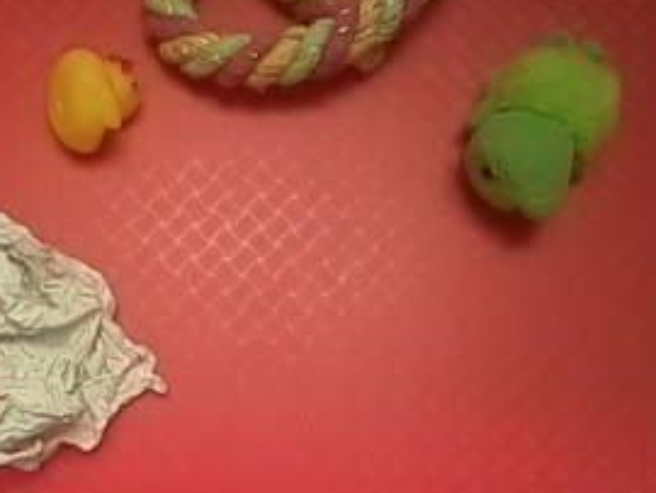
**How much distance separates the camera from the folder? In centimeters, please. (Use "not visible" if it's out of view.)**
not visible

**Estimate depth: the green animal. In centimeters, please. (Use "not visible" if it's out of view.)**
approx. 28.7 cm

